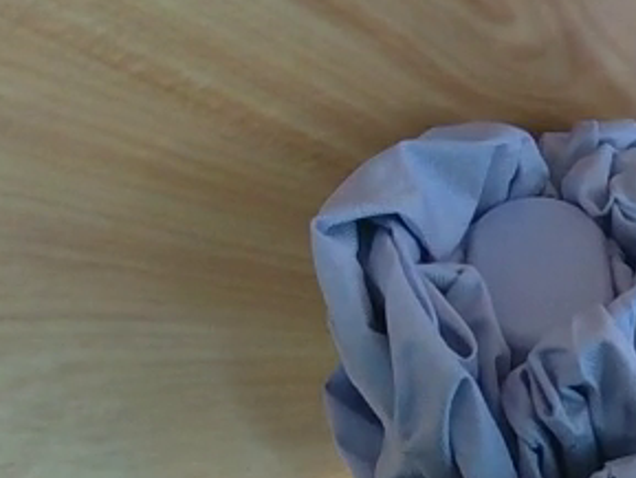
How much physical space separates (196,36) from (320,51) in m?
0.012

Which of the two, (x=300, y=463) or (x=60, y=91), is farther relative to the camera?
(x=300, y=463)

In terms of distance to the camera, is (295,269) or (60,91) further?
(295,269)

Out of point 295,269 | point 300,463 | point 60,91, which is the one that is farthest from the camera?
point 300,463

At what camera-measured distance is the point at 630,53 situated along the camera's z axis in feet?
0.372

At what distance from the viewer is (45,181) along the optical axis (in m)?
0.101

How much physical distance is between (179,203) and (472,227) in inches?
1.24

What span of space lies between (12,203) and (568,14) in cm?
6.1

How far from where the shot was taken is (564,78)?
0.370 ft

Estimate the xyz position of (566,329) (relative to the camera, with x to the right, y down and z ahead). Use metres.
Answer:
(0.025, 0.009, 0.095)

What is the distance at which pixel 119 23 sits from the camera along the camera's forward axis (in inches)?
3.62

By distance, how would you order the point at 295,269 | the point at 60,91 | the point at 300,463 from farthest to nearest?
the point at 300,463 > the point at 295,269 > the point at 60,91

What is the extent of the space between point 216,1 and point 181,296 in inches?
1.47

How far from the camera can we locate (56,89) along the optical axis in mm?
95

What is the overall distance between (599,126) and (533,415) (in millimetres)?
40

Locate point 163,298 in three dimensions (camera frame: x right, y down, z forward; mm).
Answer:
(-17, 7, 116)

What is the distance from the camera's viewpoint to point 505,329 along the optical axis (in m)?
0.101

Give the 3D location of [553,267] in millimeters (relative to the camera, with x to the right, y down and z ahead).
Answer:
(26, 3, 104)

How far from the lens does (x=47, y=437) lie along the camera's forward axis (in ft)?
0.410

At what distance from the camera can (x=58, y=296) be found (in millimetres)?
111

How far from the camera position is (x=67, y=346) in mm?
116

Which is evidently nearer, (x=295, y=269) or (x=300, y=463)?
(x=295, y=269)
